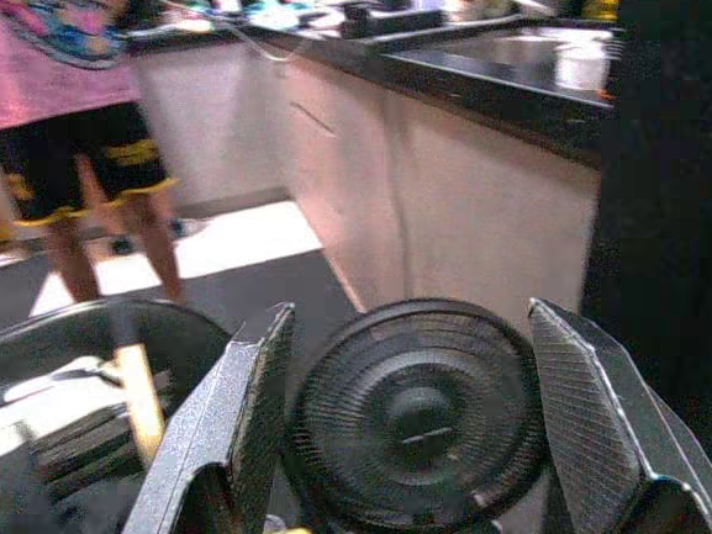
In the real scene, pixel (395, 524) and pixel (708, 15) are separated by 558 mm, point to point.
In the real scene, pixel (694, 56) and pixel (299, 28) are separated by 1192 mm, point to point.
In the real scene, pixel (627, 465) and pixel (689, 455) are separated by 8 mm, point to point.
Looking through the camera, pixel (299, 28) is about 1285 mm away.
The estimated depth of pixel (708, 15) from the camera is 243 mm.
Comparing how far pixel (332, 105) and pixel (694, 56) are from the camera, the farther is pixel (332, 105).
